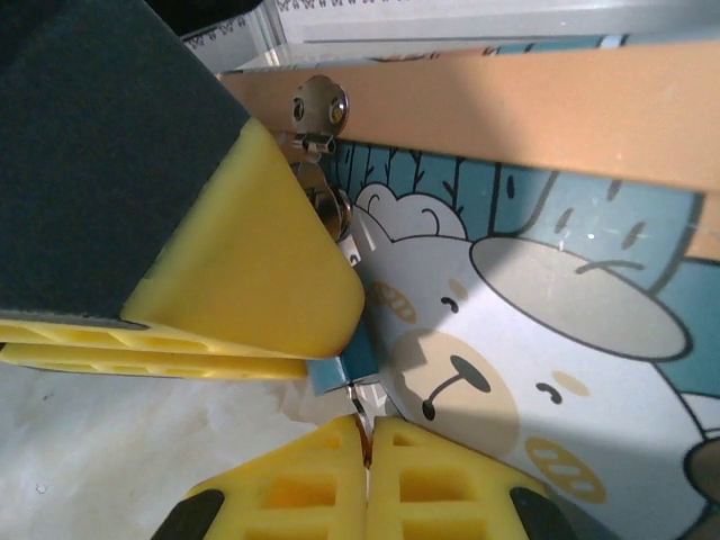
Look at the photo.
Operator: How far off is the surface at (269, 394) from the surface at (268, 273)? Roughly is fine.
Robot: 15 cm.
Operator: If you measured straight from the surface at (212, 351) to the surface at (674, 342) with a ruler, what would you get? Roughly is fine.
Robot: 6 cm.
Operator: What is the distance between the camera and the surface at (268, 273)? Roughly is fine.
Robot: 7 cm.
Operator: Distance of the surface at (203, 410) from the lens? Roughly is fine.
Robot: 20 cm.
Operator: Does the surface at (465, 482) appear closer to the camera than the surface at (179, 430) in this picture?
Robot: Yes.
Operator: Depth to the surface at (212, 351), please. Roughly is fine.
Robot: 7 cm.
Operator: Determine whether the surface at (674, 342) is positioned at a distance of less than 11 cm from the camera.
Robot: Yes.
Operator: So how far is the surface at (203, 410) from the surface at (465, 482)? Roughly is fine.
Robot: 16 cm.
